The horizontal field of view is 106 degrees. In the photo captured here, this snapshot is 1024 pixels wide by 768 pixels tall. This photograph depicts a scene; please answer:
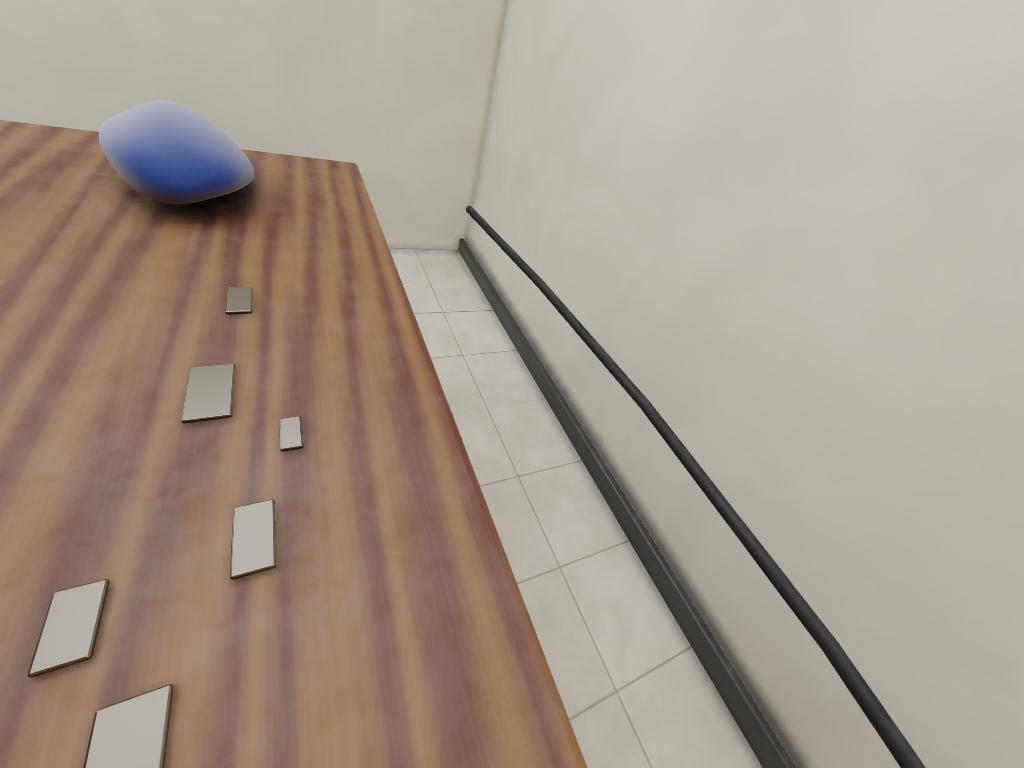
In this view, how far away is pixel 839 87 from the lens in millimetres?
650

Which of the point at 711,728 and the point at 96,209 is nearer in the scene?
the point at 96,209

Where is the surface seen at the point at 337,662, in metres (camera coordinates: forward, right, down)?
(0.272, -0.123, 0.197)

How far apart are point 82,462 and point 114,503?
0.054 meters

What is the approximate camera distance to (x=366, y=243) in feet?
2.223

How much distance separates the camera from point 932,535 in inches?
24.12

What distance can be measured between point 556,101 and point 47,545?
1.603 m

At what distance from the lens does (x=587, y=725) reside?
858mm

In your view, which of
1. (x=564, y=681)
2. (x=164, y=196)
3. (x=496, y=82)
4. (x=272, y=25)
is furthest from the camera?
(x=496, y=82)

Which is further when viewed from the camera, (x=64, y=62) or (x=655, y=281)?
(x=64, y=62)

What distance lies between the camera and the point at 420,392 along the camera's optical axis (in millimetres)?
466

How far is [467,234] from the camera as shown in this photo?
7.226 feet

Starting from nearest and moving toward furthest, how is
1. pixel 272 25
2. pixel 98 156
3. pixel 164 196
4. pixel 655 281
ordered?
pixel 164 196 → pixel 98 156 → pixel 655 281 → pixel 272 25

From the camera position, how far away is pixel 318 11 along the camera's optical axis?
136.6cm

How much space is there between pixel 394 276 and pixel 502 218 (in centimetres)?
133.1

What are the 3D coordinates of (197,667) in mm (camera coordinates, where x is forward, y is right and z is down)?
(253, -207, 186)

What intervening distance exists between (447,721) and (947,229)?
34.15 inches

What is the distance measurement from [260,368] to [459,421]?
955 mm

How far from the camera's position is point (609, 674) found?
0.937 m

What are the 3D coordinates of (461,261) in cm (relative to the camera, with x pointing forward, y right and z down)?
(218.0, -28.6, -69.3)

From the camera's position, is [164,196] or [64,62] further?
[64,62]

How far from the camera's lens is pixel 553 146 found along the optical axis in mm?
1385

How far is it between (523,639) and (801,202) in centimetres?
86.3
